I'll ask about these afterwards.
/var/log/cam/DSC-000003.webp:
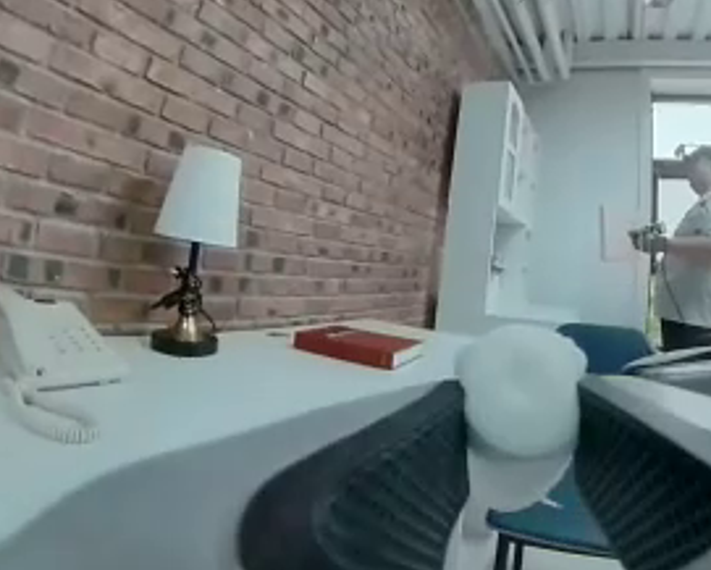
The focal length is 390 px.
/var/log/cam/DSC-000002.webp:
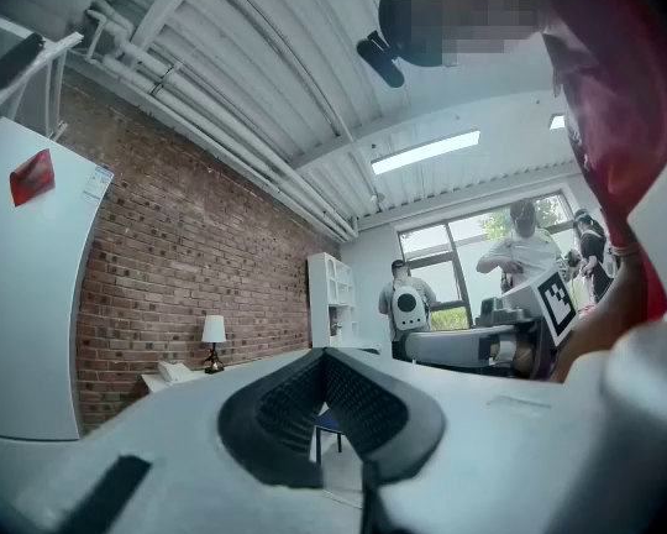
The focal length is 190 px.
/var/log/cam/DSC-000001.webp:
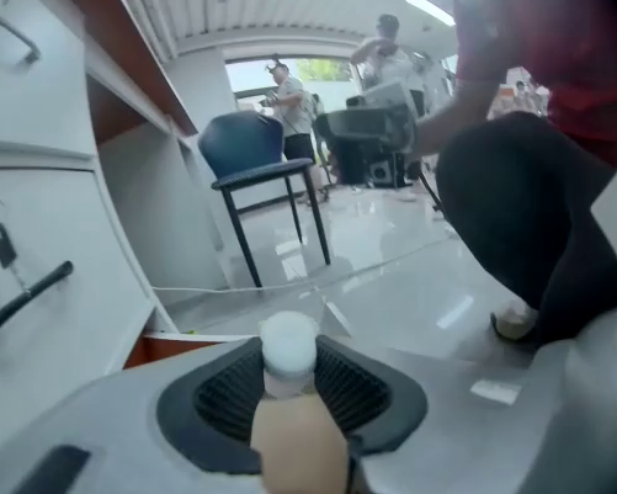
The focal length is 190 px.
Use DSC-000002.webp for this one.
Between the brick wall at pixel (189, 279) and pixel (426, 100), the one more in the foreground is the brick wall at pixel (189, 279).
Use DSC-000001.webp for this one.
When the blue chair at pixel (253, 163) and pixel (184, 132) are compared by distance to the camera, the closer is pixel (184, 132).
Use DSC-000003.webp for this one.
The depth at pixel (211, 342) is 84.4 cm.
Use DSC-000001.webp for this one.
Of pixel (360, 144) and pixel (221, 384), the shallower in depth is pixel (221, 384).
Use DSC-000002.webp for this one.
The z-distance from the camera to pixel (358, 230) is 352.7 cm.
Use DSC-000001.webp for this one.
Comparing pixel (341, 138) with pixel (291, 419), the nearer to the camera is pixel (341, 138).
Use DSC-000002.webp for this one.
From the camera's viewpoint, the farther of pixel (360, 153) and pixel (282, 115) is pixel (360, 153).
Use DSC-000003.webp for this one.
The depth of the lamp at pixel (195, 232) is 74.8 cm.
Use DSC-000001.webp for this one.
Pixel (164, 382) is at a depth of 4.3 cm.
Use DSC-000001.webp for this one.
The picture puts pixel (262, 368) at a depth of 9.0 cm.
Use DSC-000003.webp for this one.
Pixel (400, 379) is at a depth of 79.9 cm.
